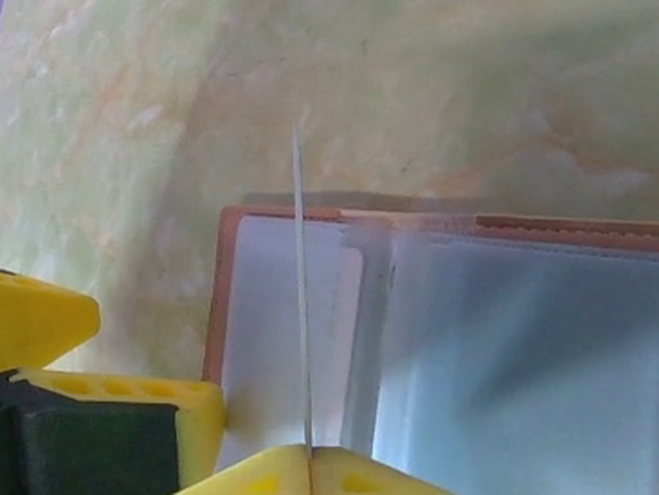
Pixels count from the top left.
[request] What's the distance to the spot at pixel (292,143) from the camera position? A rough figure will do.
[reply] 0.21 m
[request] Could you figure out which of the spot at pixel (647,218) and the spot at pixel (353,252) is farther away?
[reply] The spot at pixel (353,252)
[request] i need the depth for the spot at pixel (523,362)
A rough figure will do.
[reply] 0.14 m
